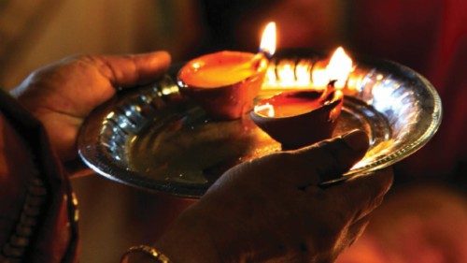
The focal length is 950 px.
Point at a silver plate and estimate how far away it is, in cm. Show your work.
Position in the image: (212, 148)
Edge pixels: (80, 151), (439, 106)
Size in the image = √((439 - 80)² + (151 - 106)²) = 362 px
Physical size ≈ 24.5 cm
Depth = focal length · physical size / size in the image = 950 · 24.5 / 362 = 64.3 cm
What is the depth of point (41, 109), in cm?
71.7
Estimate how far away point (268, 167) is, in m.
0.54
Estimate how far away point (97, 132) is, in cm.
65.5
